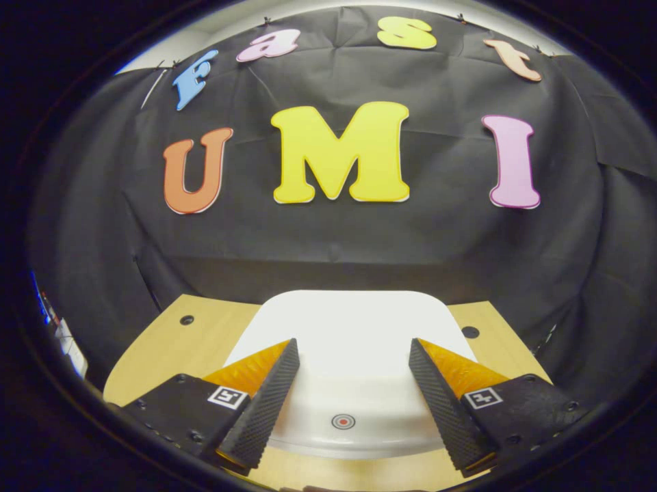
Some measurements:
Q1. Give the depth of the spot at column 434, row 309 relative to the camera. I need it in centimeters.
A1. 21.0

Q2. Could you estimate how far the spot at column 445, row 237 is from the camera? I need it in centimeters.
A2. 50.3

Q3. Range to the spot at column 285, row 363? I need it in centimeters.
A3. 11.8

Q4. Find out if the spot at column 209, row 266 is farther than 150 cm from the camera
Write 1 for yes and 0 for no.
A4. 0

